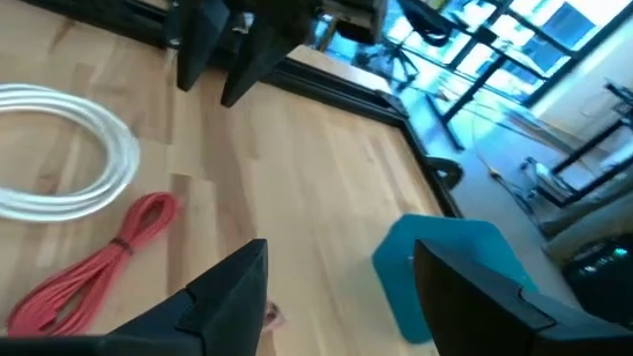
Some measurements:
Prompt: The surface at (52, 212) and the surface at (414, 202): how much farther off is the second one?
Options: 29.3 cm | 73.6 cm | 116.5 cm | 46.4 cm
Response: 29.3 cm

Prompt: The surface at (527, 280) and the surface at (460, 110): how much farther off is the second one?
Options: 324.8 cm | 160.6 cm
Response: 324.8 cm

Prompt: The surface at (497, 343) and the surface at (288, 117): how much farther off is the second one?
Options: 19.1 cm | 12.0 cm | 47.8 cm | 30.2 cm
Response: 47.8 cm

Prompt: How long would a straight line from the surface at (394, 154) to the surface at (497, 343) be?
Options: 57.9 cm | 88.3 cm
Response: 57.9 cm

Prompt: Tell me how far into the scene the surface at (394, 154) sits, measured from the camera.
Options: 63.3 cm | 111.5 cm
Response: 63.3 cm

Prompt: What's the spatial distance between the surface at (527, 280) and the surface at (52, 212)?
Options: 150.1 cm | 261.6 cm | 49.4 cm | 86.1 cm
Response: 49.4 cm

